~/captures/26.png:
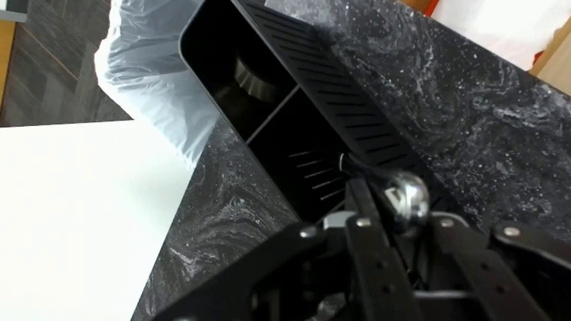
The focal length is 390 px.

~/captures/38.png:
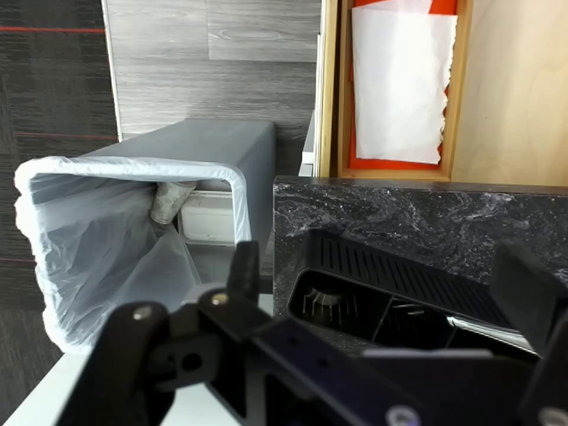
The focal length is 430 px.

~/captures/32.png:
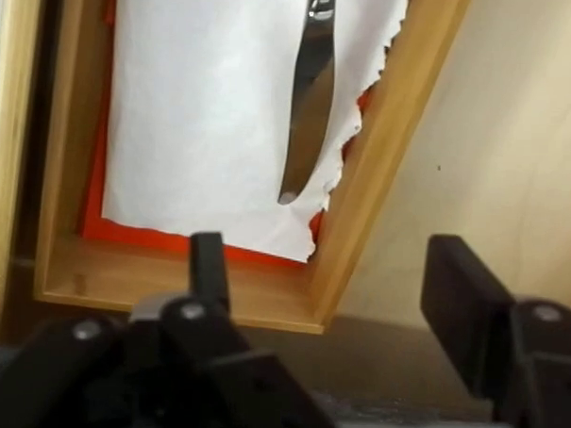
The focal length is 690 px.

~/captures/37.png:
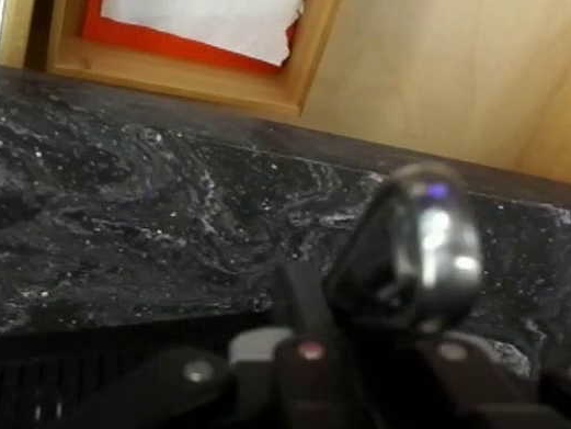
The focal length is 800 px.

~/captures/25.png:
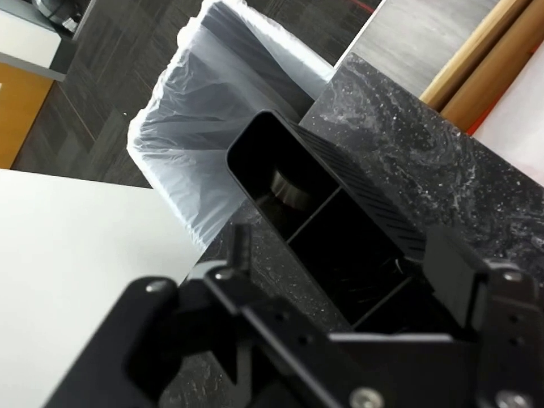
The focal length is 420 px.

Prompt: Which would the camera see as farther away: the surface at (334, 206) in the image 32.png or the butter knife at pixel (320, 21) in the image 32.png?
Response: surface at (334, 206) in the image 32.png

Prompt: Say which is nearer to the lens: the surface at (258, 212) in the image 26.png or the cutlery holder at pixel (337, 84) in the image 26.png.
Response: cutlery holder at pixel (337, 84) in the image 26.png

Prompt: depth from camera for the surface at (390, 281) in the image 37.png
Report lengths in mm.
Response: 134

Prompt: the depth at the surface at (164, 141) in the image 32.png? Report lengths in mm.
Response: 349

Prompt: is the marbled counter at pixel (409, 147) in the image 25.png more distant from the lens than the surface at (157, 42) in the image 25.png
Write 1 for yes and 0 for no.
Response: 0

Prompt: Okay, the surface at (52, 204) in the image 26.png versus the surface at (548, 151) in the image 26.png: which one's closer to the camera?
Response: surface at (548, 151) in the image 26.png

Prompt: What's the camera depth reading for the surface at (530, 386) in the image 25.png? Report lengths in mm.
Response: 73

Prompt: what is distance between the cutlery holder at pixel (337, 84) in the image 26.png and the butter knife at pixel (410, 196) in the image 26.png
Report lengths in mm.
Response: 164

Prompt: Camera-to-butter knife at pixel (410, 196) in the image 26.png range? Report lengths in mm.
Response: 145

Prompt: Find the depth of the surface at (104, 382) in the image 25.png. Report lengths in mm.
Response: 80

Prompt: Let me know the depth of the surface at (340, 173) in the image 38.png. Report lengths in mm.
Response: 593

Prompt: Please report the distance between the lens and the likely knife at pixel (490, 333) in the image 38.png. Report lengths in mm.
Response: 391

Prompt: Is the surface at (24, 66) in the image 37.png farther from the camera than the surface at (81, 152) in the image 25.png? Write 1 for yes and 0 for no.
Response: 0

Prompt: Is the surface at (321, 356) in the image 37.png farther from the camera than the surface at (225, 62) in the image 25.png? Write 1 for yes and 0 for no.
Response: 0

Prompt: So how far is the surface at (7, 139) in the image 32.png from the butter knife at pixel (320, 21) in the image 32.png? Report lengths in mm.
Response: 153

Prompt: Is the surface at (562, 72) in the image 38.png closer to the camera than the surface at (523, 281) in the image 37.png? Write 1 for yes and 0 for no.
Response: 0

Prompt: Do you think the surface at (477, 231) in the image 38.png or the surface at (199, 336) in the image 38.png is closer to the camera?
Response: surface at (199, 336) in the image 38.png

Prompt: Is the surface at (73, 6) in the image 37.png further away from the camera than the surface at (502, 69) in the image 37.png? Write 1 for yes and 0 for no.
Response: 0

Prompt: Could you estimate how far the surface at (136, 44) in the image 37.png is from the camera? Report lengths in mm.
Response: 493

